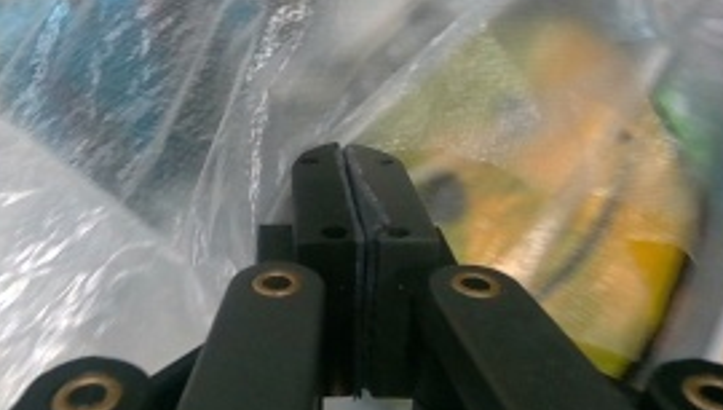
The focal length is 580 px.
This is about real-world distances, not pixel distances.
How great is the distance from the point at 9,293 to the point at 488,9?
22.6 centimetres

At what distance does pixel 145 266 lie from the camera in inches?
7.32

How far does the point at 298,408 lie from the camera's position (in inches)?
2.26

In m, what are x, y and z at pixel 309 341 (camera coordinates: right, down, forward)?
(-0.006, 0.016, 0.067)

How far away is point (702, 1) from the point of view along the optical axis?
11.20 inches

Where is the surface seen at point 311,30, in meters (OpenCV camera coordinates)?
(-0.022, -0.077, 0.256)

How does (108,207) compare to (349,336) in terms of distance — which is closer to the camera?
(349,336)

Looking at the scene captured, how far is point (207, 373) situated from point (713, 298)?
0.21 metres

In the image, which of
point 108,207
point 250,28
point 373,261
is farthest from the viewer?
point 250,28

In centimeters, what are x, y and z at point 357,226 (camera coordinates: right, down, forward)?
(-0.1, 0.3, 9.2)

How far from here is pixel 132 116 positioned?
0.687 ft

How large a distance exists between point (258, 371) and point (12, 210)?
0.17 m

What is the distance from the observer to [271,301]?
75 mm

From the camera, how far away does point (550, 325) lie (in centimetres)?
7.2

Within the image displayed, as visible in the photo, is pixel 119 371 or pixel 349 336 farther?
pixel 349 336

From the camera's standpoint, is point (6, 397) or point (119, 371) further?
point (6, 397)

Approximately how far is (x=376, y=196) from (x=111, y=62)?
0.535ft

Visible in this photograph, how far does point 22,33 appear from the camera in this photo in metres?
0.22

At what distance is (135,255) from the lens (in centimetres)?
18.6

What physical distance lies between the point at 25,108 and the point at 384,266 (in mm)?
180

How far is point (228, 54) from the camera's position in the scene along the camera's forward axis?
0.799 feet

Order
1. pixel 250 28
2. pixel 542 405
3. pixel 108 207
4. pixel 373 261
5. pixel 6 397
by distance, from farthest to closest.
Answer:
pixel 250 28, pixel 108 207, pixel 6 397, pixel 373 261, pixel 542 405

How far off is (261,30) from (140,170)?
0.09m
